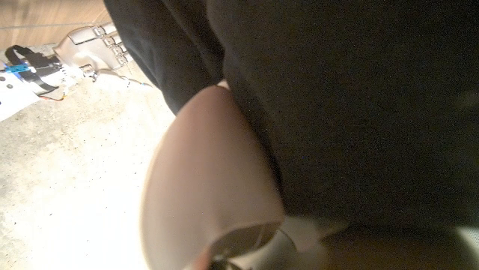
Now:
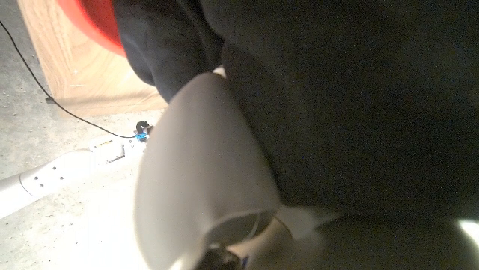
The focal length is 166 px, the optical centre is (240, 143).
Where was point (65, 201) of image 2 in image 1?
out of view
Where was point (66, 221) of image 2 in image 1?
out of view
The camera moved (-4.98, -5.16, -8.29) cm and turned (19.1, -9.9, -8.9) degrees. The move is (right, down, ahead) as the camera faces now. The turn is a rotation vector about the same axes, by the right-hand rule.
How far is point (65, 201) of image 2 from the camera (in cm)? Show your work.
Match in image 1: out of view, so can't triangulate
Estimated depth ≈ 64.4 cm
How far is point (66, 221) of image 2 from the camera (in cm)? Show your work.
Match in image 1: out of view, so can't triangulate
Estimated depth ≈ 63.6 cm
